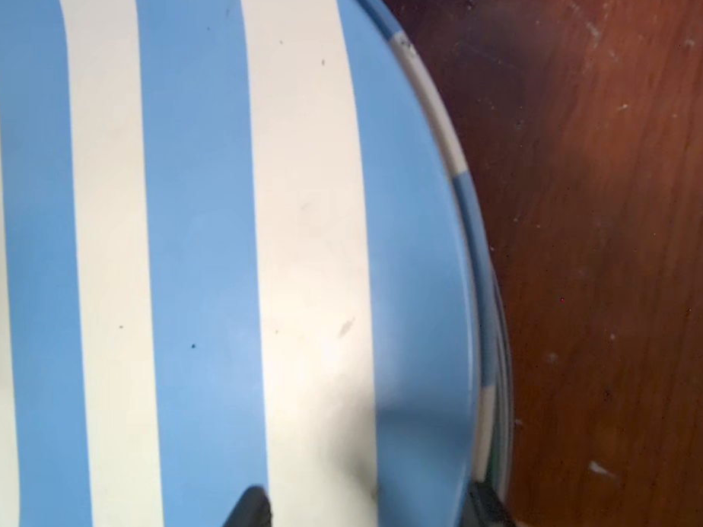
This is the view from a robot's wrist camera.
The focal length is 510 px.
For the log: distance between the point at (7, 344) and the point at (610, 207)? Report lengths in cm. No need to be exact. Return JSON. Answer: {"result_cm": 18}
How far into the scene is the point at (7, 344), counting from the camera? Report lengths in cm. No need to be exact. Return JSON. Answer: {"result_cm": 17}
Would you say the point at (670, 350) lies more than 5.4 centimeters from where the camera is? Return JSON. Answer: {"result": true}
